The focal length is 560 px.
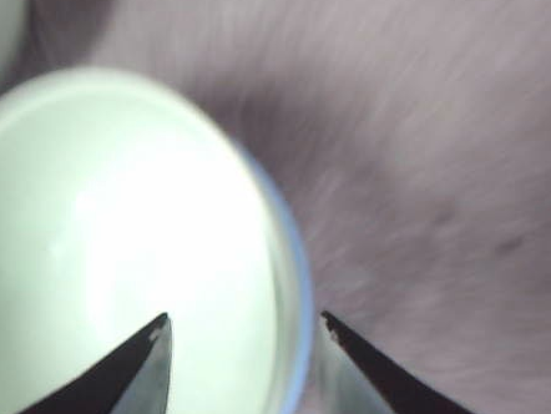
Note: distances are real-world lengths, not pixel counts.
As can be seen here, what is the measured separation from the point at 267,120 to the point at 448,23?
0.257 feet

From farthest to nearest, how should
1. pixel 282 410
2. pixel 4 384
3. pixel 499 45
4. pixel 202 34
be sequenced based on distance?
pixel 202 34 > pixel 499 45 > pixel 4 384 > pixel 282 410

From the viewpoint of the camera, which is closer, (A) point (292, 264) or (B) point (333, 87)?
(A) point (292, 264)

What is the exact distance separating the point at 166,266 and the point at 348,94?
0.10 metres

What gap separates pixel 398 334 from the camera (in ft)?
0.69

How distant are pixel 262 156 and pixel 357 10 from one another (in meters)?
0.07

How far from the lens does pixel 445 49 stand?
0.727ft

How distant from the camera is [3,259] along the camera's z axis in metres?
0.20

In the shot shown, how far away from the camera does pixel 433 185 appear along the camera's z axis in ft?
0.71

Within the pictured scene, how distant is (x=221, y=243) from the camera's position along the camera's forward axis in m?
0.22

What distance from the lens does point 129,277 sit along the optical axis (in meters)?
0.23

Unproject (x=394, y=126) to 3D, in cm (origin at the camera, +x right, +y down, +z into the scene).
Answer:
(4.6, -3.1, 22.1)

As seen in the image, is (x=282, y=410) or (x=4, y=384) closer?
(x=282, y=410)

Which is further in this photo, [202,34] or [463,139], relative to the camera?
[202,34]

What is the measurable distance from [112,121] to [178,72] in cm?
6.0

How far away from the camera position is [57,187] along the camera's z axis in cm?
20.8

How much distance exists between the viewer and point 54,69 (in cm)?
25.4

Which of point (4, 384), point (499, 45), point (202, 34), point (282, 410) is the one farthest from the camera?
point (202, 34)

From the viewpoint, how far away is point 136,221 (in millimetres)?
226

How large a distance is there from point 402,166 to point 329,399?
12.2 centimetres

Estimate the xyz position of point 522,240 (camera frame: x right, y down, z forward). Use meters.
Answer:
(0.088, 0.012, 0.206)

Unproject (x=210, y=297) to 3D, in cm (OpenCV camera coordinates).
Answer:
(-2.6, 3.5, 21.8)

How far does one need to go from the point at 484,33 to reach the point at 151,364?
0.18 metres
